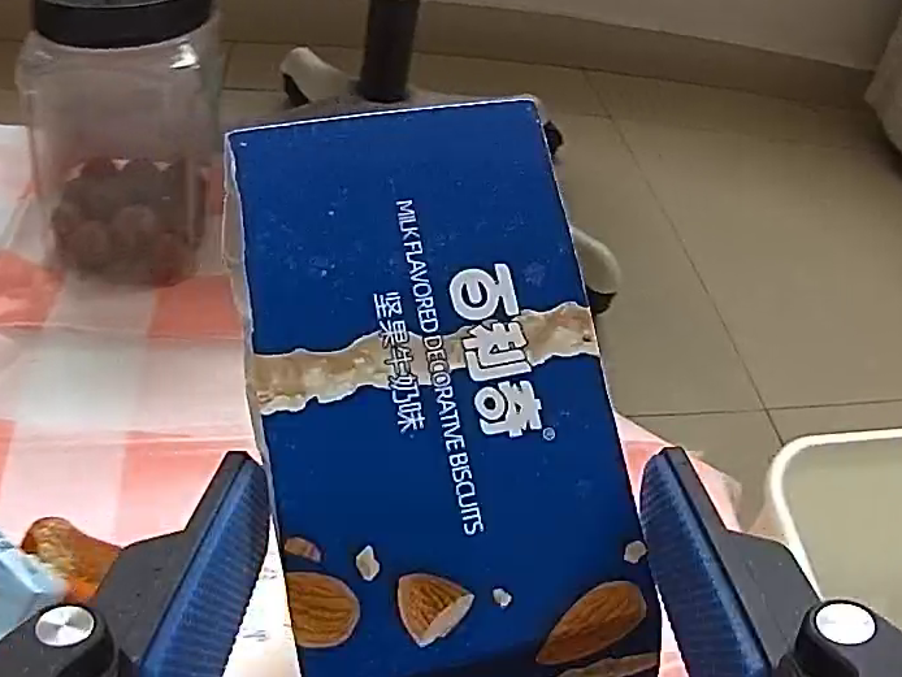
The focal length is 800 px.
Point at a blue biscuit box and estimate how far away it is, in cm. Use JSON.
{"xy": [468, 587], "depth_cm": 10.9}
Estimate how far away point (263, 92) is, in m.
1.121
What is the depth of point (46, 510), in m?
0.299
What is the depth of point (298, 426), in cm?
11.2
